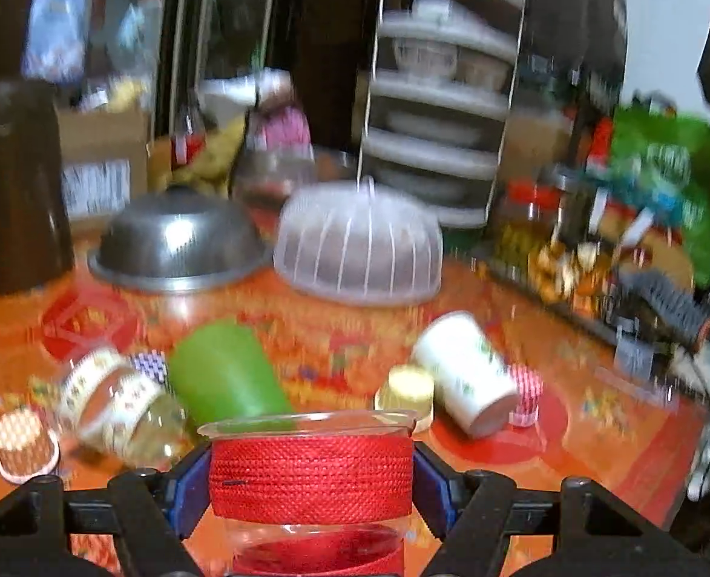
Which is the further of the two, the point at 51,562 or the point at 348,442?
the point at 348,442

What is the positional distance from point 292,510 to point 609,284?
60.7 cm

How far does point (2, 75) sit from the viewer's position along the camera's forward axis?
0.706 metres

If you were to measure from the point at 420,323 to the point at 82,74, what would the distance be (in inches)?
36.71

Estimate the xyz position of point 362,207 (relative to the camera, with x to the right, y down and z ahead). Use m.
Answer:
(0.010, -0.096, 0.533)

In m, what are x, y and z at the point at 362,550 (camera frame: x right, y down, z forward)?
(0.004, 0.075, 0.114)

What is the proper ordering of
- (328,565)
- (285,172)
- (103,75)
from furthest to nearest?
(103,75) → (285,172) → (328,565)

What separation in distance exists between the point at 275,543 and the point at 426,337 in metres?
0.261

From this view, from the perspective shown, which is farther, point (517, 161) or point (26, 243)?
point (517, 161)

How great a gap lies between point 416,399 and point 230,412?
146mm

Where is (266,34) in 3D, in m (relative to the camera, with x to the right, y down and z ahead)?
(-0.234, -0.750, 1.147)

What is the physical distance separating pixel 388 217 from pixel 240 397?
32.3 cm

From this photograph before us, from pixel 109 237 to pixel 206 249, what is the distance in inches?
5.23

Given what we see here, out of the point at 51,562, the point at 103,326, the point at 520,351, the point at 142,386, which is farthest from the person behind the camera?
the point at 520,351

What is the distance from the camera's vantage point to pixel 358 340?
0.451m

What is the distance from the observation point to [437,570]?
6.0 cm

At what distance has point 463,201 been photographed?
0.737 metres

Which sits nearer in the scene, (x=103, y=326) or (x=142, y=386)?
(x=142, y=386)

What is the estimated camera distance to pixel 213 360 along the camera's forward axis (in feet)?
0.899

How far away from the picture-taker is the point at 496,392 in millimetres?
317

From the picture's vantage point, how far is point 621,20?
0.928 m

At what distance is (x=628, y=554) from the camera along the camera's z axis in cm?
5.6

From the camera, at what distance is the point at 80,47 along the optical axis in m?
0.791
